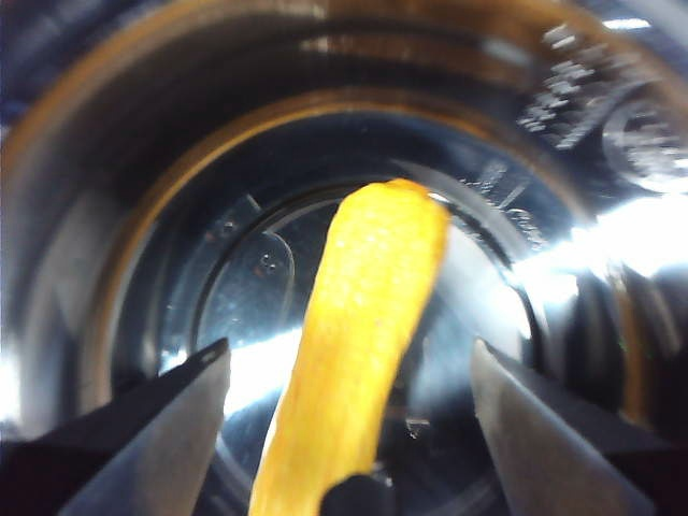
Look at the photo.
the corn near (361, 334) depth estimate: 0.138 meters
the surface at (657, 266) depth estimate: 0.138 meters
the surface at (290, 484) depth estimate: 0.132 meters
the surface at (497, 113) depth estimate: 0.147 meters
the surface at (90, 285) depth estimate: 0.146 meters
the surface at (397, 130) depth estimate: 0.168 meters
